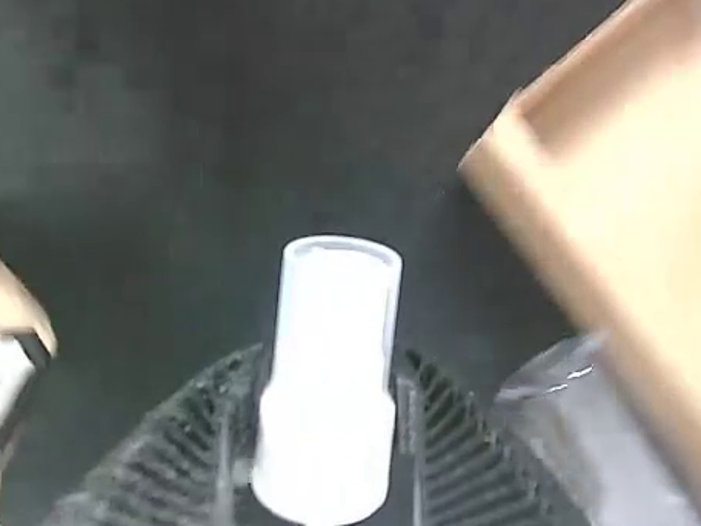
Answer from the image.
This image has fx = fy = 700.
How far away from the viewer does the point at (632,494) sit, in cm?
About 22.4cm.
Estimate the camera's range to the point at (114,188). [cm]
About 24.6cm.
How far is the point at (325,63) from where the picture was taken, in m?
About 0.249m.
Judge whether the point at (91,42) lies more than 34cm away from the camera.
No.
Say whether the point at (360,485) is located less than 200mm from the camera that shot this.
Yes.
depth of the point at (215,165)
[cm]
About 24.7cm.
